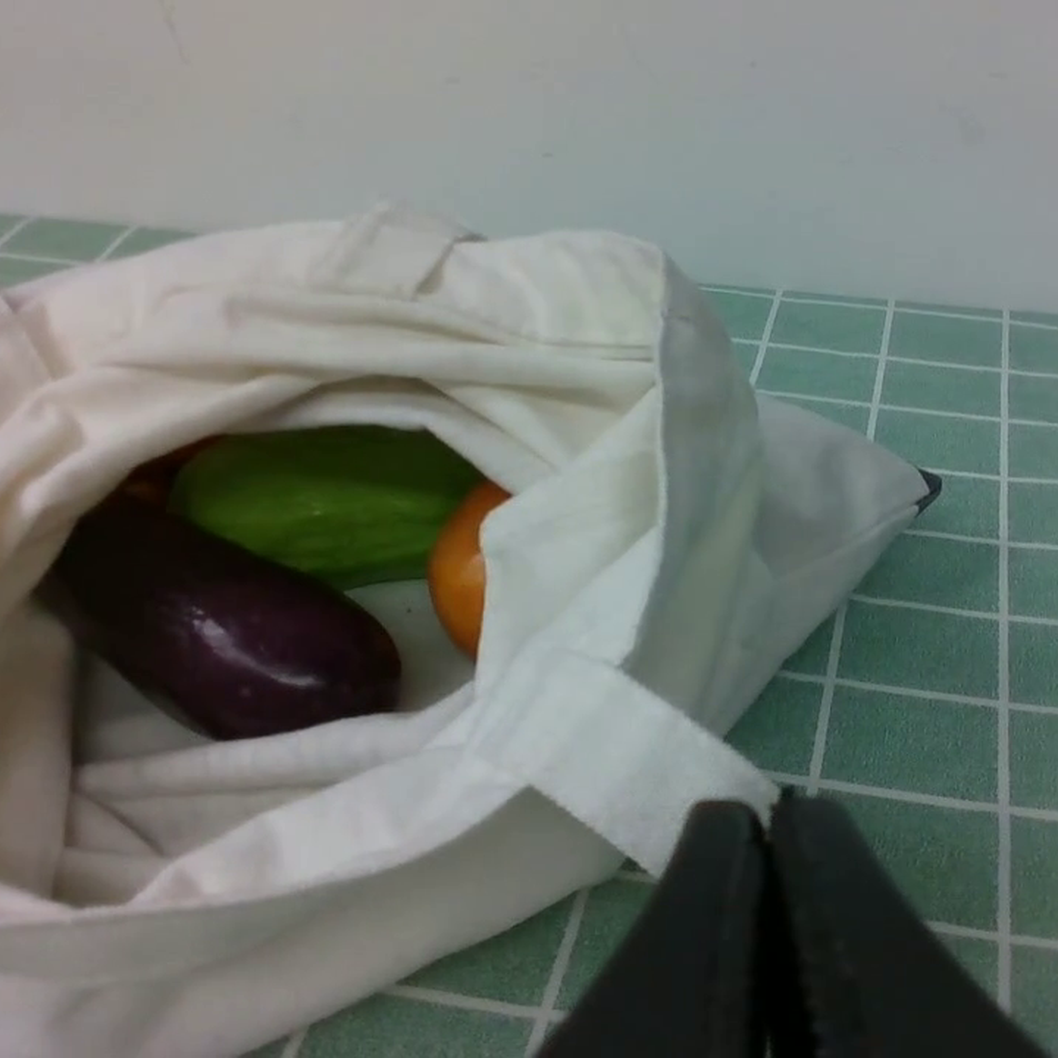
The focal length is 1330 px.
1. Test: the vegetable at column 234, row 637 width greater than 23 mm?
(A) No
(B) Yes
B
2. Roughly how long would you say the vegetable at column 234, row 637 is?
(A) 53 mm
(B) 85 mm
B
